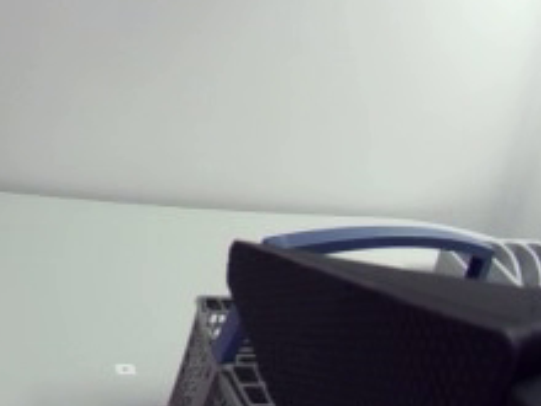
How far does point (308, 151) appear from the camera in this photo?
0.947 m

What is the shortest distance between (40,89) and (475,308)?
754mm

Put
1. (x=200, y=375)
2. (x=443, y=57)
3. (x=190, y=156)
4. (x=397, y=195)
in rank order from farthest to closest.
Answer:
(x=397, y=195) > (x=443, y=57) > (x=190, y=156) > (x=200, y=375)

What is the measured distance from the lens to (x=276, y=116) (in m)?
0.891

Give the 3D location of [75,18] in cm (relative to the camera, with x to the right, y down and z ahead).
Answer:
(-25.8, -25.1, 69.0)

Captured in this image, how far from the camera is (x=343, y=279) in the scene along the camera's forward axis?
8.4cm

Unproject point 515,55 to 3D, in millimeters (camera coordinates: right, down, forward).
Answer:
(543, -272, 1086)

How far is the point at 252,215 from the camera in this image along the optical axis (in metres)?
0.916

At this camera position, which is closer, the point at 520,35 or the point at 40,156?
the point at 40,156

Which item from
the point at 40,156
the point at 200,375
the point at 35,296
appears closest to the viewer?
the point at 200,375

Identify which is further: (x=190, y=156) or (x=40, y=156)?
(x=190, y=156)

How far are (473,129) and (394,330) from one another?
44.36 inches

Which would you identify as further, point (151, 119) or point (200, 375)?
point (151, 119)

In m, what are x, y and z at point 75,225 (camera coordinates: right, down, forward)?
(-0.262, 0.033, 0.723)

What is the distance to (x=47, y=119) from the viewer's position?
0.737 m

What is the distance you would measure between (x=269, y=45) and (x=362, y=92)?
20.4 cm

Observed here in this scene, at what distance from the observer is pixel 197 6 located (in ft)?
2.484

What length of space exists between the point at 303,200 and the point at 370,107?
0.648 feet

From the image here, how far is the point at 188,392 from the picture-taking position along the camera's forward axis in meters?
0.407

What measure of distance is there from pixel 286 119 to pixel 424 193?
15.12 inches

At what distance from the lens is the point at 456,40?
0.994m

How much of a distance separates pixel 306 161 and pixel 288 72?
160 millimetres

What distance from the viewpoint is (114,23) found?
2.351 ft
